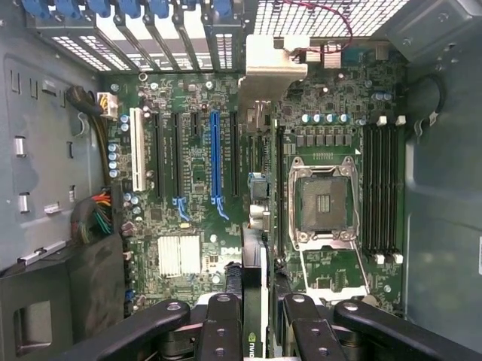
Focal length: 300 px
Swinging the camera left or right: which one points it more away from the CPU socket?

Left

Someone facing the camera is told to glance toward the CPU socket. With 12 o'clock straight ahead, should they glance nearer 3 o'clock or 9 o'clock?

9 o'clock

